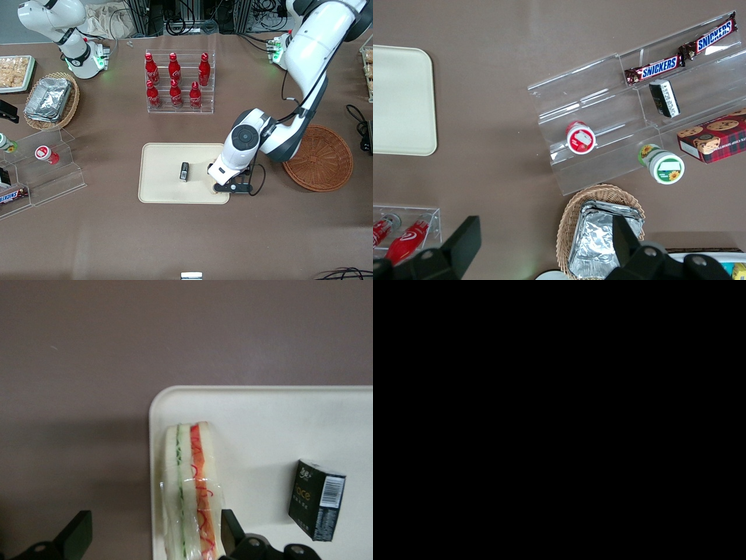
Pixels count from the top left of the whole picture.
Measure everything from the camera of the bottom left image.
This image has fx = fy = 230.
Now find how far the tray at (274, 431) is from the box at (317, 499).
86 mm
How wide is the box at (317, 499), so I know how far to open the claw?
57 mm
Please report the distance between the lens and the tray at (274, 431).
278 mm
